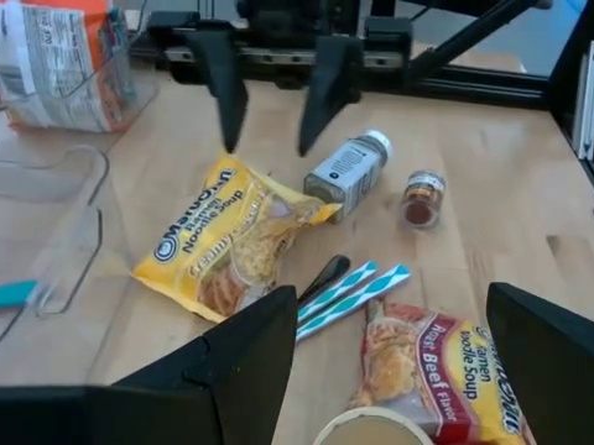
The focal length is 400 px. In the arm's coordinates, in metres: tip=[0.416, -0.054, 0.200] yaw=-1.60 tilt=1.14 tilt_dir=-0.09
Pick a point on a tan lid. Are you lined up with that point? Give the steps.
Tan lid: pixel (371, 425)
Where the gripper would land if it went straight down: (348, 417)
Offset right in the image ≈ 0.012 m
Offset up in the image ≈ 0.000 m
Image right, in the arm's axes = (cos(yaw), sin(yaw)) = (cos(-1.60), sin(-1.60)) = (-0.029, -1.000)
Image up, in the arm's axes = (-sin(yaw), cos(yaw)) = (1.000, -0.029)
Move = offset right × image right + offset up × image up = 0.012 × (-0.029, -1.000) + 0.000 × (1.000, -0.029) = (0.000, -0.012) m
Target = tip + move = (0.416, -0.054) + (0.000, -0.012) = (0.416, -0.066) m
Distance to move = √(0.000² + (-0.012)²) = 0.012 m
Lined up (within 0.02 m)? 0.012 < 0.02, so yes
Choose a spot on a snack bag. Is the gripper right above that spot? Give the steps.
Snack bag: pixel (209, 266)
Where the gripper would land if it went straight down: (348, 417)
Offset right in the image ≈ -0.098 m
Offset up in the image ≈ 0.126 m
Image right, in the arm's axes = (cos(yaw), sin(yaw)) = (cos(-1.60), sin(-1.60)) = (-0.029, -1.000)
Image up, in the arm's axes = (-sin(yaw), cos(yaw)) = (1.000, -0.029)
Move = offset right × image right + offset up × image up = -0.098 × (-0.029, -1.000) + 0.126 × (1.000, -0.029) = (0.129, 0.094) m
Target = tip + move = (0.416, -0.054) + (0.129, 0.094) = (0.545, 0.040) m
Distance to move = √(0.129² + 0.094²) = 0.160 m
Lined up (within 0.02 m)? 0.160 ≥ 0.02, so no
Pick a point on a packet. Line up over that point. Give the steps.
Packet: pixel (47, 41)
Where the gripper would land if it went straight down: (348, 417)
Offset right in the image ≈ -0.288 m
Offset up in the image ≈ 0.321 m
Image right, in the arm's axes = (cos(yaw), sin(yaw)) = (cos(-1.60), sin(-1.60)) = (-0.029, -1.000)
Image up, in the arm's axes = (-sin(yaw), cos(yaw)) = (1.000, -0.029)
Move = offset right × image right + offset up × image up = -0.288 × (-0.029, -1.000) + 0.321 × (1.000, -0.029) = (0.329, 0.279) m
Target = tip + move = (0.416, -0.054) + (0.329, 0.279) = (0.745, 0.225) m
Distance to move = √(0.329² + 0.279²) = 0.431 m
Lined up before the move (within 0.02 m)? 0.431 ≥ 0.02, so no
